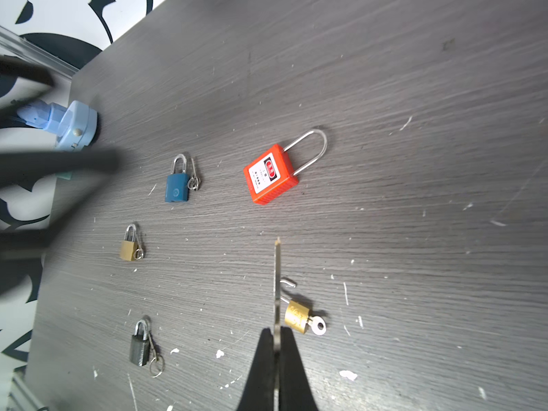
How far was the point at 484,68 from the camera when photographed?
16.3cm

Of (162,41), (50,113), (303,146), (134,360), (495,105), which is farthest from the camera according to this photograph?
(50,113)

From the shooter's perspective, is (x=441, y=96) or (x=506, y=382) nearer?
(x=506, y=382)

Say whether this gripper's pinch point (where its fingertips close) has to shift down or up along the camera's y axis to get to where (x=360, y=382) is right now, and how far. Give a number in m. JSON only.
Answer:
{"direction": "down", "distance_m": 0.076}

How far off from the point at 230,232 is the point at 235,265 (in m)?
0.04

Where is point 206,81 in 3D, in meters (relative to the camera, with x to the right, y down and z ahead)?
(-0.096, -0.164, 0.328)

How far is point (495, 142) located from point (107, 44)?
783 millimetres

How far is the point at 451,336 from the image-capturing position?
150 mm

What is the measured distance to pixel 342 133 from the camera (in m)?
0.21

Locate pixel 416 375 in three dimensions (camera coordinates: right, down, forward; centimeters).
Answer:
(9.9, 11.0, 15.7)

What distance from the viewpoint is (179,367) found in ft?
0.90

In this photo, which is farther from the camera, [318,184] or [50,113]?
[50,113]

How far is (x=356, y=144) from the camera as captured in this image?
20.2 centimetres

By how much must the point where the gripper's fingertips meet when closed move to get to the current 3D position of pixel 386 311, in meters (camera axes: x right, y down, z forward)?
(0.085, 0.024, 0.078)

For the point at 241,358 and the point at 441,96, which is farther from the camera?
the point at 241,358

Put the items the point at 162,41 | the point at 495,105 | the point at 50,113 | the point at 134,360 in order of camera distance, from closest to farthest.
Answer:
the point at 495,105 → the point at 134,360 → the point at 162,41 → the point at 50,113

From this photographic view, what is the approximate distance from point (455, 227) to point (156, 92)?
1.465 feet

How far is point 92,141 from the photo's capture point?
0.50 m

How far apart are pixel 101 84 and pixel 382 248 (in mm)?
652

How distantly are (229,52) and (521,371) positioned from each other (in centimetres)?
39.2

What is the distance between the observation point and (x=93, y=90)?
1.783 ft

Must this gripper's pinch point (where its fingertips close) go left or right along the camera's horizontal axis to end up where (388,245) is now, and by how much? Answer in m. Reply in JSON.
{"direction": "right", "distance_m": 0.089}

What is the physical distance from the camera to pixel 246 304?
0.780ft

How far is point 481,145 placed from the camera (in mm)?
157

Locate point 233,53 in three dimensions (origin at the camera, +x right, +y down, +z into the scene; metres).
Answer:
(-0.054, -0.188, 0.307)

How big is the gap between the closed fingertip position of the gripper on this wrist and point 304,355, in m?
0.13

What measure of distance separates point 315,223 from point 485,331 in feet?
0.43
